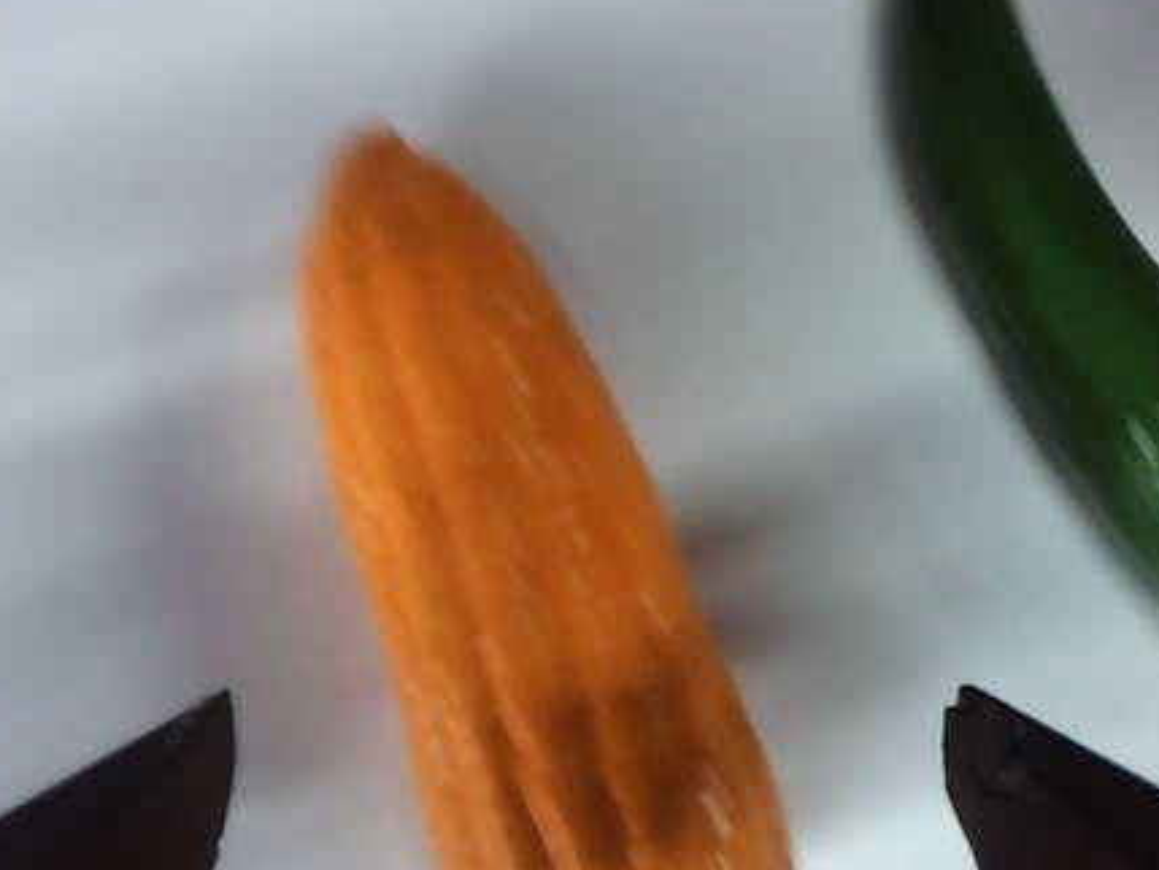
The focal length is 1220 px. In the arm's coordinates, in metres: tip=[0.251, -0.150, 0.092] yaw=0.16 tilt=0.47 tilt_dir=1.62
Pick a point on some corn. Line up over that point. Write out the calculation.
Corn: at (536, 649)
Going straight down, the gripper lands at: (583, 719)
Gap right in the image ≈ -0.007 m
Gap up in the image ≈ 0.008 m
Image right, in the arm's axes = (cos(yaw), sin(yaw)) = (cos(0.16), sin(0.16)) = (0.987, 0.159)
Image up, in the arm's axes = (-sin(yaw), cos(yaw)) = (-0.159, 0.987)
Move = gap right × image right + gap up × image up = -0.007 × (0.987, 0.159) + 0.008 × (-0.159, 0.987) = (-0.008, 0.007) m
Target = tip + move = (0.251, -0.150) + (-0.008, 0.007) = (0.243, -0.143) m
Distance to move = √((-0.008)² + 0.007²) = 0.011 m
Lined up to begin with (within 0.02 m)? 0.011 < 0.02, so yes
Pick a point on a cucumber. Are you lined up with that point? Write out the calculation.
Cucumber: at (1114, 347)
Going straight down, the gripper lands at: (583, 719)
Gap right in the image ≈ 0.078 m
Gap up in the image ≈ 0.051 m
Image right, in the arm's axes = (cos(yaw), sin(yaw)) = (cos(0.16), sin(0.16)) = (0.987, 0.159)
Image up, in the arm's axes = (-sin(yaw), cos(yaw)) = (-0.159, 0.987)
Move = gap right × image right + gap up × image up = 0.078 × (0.987, 0.159) + 0.051 × (-0.159, 0.987) = (0.069, 0.063) m
Target = tip + move = (0.251, -0.150) + (0.069, 0.063) = (0.320, -0.087) m
Distance to move = √(0.069² + 0.063²) = 0.093 m
Lined up (within 0.02 m)? 0.093 ≥ 0.02, so no
